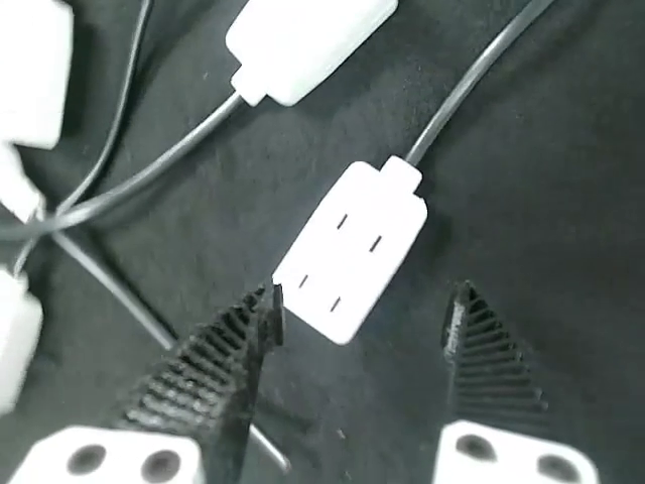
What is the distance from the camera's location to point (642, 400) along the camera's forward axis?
0.462ft

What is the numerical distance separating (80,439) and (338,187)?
0.094 m

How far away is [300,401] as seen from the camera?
165mm

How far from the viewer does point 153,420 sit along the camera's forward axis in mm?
84

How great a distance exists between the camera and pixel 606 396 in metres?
0.143

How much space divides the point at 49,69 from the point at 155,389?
0.133 metres

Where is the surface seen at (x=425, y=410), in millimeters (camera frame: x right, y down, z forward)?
(37, 60, 156)

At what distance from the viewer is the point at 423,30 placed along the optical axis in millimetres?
149

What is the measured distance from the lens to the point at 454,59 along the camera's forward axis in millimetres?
147

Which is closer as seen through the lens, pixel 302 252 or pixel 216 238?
pixel 302 252

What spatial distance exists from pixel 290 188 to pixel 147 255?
0.062 m

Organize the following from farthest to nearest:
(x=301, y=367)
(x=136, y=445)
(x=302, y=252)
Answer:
(x=301, y=367) > (x=302, y=252) > (x=136, y=445)

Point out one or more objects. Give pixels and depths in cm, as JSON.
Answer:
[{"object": "white outlet socket", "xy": [350, 251], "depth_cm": 14.0}]

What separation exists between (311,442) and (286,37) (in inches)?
5.43

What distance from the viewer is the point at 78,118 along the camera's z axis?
17.8cm

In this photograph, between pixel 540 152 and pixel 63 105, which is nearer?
pixel 540 152

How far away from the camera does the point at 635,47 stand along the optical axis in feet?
0.446

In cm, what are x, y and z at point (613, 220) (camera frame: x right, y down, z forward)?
(9.0, -0.5, 14.0)
